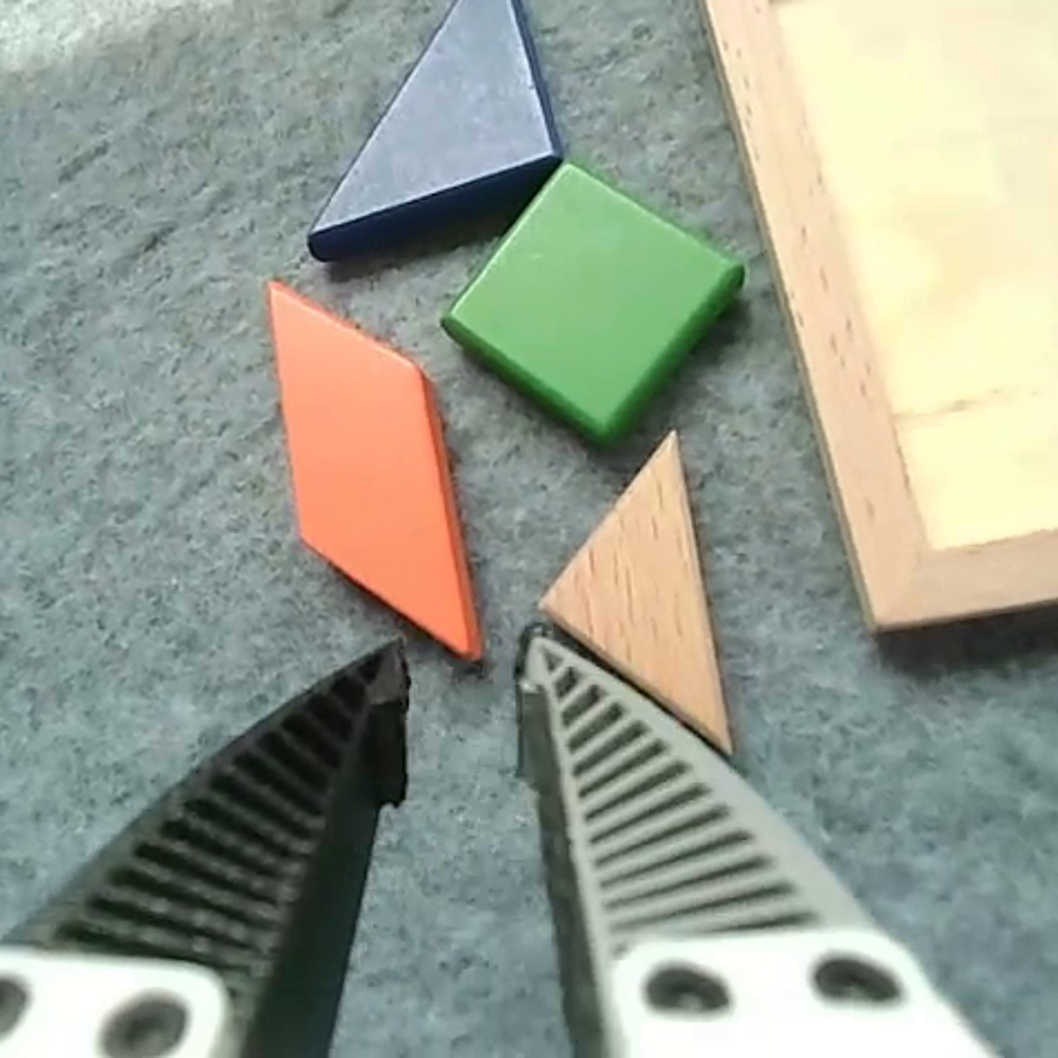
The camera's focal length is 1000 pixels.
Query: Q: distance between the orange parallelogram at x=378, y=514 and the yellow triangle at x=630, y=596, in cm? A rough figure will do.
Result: 4
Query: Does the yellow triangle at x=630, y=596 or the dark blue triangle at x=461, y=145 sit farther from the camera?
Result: dark blue triangle
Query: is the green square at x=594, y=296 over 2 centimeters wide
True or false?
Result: true
